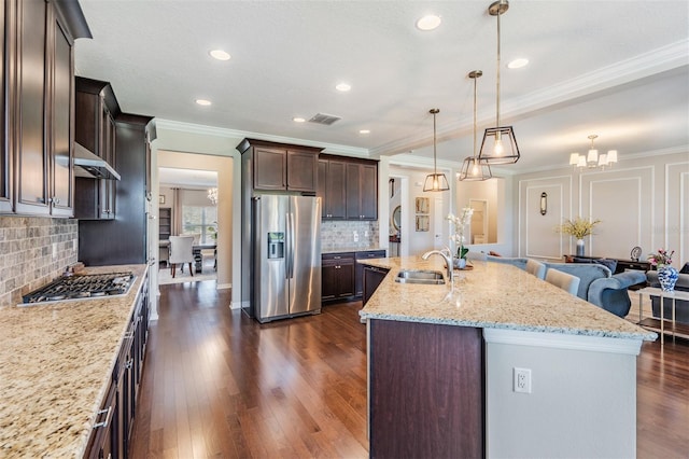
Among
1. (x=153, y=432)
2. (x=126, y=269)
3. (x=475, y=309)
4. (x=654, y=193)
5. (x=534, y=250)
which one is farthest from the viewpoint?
(x=534, y=250)

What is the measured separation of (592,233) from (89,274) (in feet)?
29.0

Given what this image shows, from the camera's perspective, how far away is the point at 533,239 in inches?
329

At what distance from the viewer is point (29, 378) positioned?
0.97 meters

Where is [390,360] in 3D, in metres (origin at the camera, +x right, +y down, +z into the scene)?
(0.25, 0.70, 1.74)

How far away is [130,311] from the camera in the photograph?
1.73 m

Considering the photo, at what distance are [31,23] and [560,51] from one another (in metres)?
3.19

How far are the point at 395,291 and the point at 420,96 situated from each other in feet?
7.33

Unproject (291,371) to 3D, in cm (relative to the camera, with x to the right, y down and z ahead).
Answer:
(-49, 129, 296)

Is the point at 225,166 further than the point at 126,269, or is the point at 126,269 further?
the point at 225,166

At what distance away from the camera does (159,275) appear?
7828mm

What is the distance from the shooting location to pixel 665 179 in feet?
20.1

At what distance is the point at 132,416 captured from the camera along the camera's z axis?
201 cm

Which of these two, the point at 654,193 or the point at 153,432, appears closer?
the point at 153,432

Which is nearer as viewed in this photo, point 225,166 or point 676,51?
point 676,51

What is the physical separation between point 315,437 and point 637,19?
3.39 m

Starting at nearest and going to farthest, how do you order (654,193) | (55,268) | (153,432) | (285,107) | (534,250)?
(153,432) → (55,268) → (285,107) → (654,193) → (534,250)

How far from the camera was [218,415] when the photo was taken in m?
2.28

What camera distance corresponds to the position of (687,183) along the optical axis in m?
5.85

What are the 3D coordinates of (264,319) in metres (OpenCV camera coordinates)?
(-1.08, 1.21, 4.36)

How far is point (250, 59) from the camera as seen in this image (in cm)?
267

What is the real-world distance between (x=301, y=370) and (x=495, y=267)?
2257 mm

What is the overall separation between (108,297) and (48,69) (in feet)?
4.07
